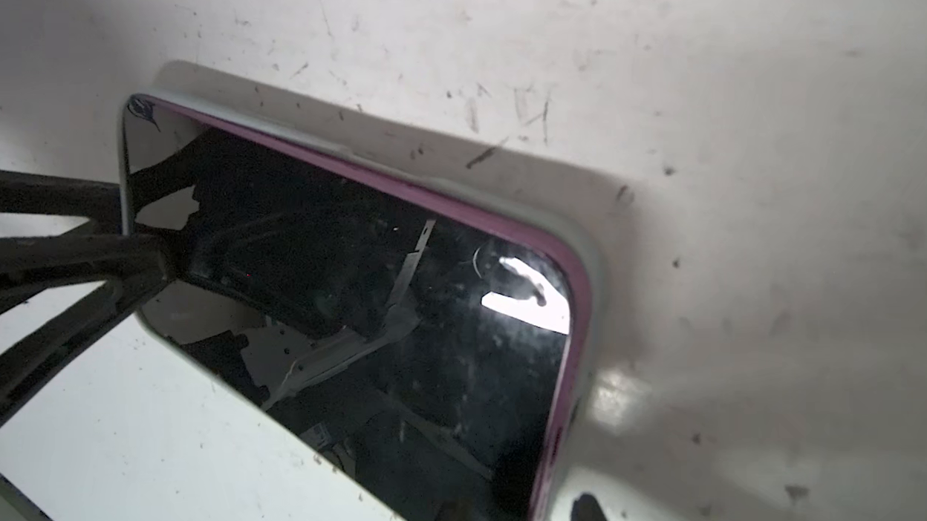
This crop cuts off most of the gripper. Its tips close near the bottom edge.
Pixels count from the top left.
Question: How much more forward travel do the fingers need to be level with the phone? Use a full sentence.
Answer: The along-axis distance from the fingertips to the phone works out to 1.0 inches.

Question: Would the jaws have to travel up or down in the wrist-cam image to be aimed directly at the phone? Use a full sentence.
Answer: Seen from the hand camera, aiming at the phone calls for a shift up.

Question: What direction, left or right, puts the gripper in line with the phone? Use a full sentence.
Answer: Relative to the end effector, the phone falls on the left.

